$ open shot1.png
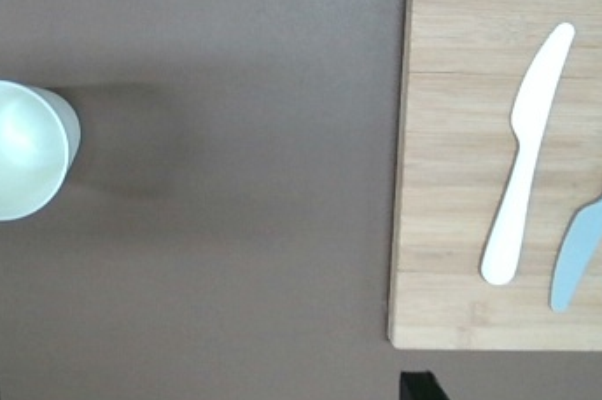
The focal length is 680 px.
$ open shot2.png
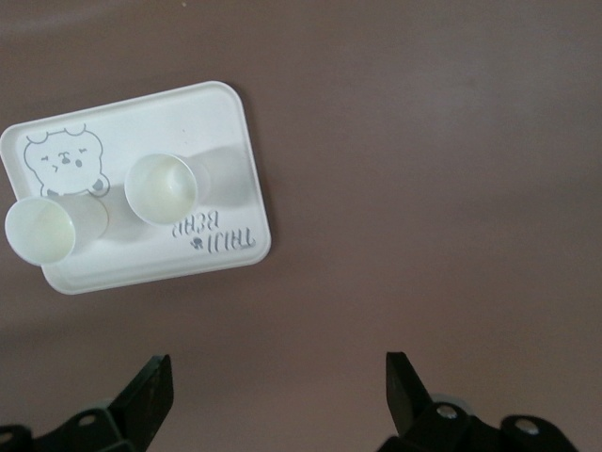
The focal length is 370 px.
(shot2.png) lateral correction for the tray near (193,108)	left: 11.7 cm
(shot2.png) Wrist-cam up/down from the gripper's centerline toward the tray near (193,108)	up
